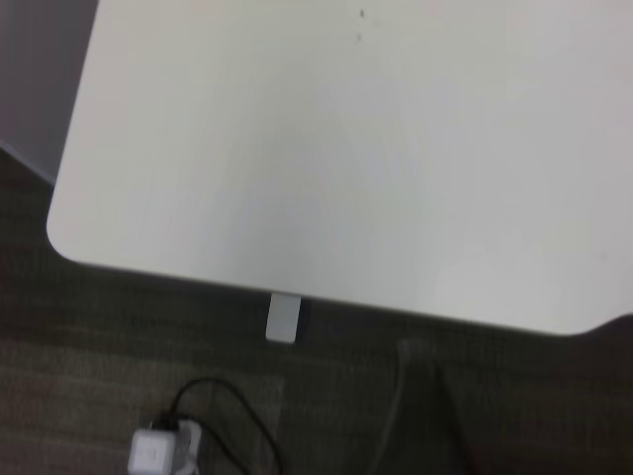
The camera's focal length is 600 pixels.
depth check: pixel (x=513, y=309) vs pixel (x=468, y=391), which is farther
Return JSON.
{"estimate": "pixel (x=468, y=391)"}
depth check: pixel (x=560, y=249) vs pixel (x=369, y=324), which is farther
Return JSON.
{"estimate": "pixel (x=369, y=324)"}
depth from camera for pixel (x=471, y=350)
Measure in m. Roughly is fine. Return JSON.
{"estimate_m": 1.2}
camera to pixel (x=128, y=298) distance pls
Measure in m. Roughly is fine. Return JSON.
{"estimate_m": 1.2}
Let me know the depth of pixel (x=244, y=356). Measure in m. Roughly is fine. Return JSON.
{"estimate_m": 1.2}
